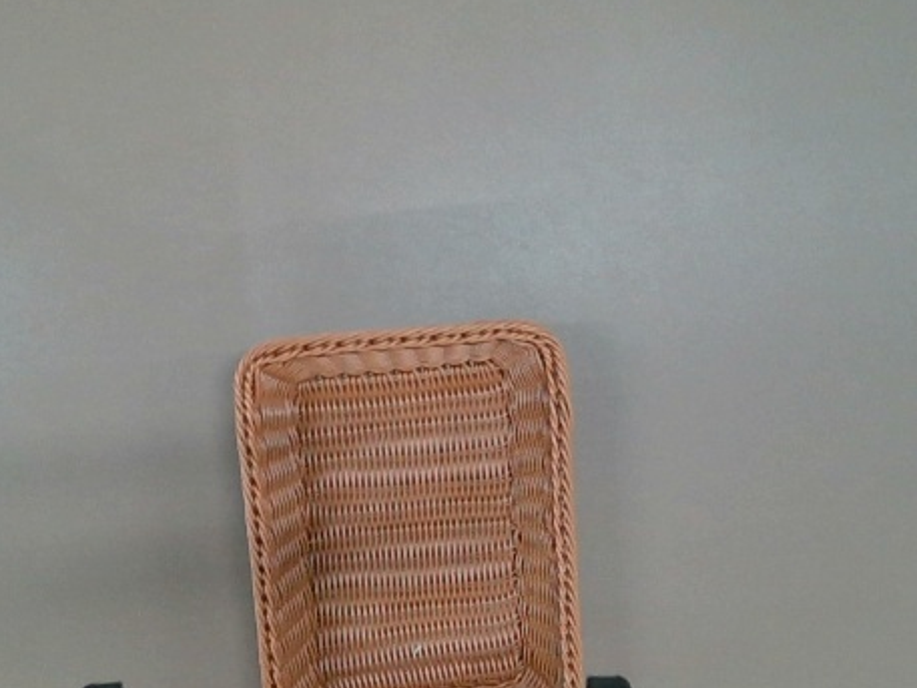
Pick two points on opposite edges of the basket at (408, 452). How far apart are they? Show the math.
Actual size ≈ 23.9 cm
Edge pixels: (251, 561), (571, 535)
Size in the image = √((571 - 251)² + (561 - 535)²) = 321 px
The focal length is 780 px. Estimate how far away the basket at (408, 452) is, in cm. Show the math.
Distance from the camera = focal length · actual size / size in the image = 780 · 23.9 / 321 = 58.1 cm
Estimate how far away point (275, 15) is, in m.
0.593
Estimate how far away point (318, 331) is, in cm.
62.2
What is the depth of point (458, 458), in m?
0.630
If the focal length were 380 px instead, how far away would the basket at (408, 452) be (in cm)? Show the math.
Distance from the camera = focal length · actual size / size in the image = 380 · 23.9 / 321 = 28.3 cm
